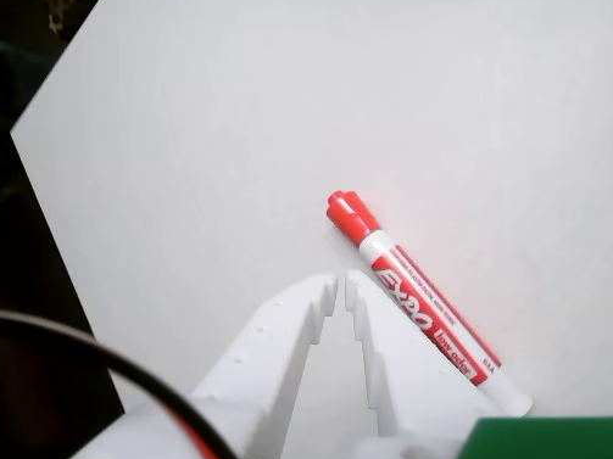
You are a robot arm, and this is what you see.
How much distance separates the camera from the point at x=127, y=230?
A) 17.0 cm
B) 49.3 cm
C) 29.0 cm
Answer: C
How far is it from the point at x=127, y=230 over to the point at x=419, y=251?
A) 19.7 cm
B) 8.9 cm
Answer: A
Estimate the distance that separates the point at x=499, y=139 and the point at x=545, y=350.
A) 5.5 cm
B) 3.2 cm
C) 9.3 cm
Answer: C
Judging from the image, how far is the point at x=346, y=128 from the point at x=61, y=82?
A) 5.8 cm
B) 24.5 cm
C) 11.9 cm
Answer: B
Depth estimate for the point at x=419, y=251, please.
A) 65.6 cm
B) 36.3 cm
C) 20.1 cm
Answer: C
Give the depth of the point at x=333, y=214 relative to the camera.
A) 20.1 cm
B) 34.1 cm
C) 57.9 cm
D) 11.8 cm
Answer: A
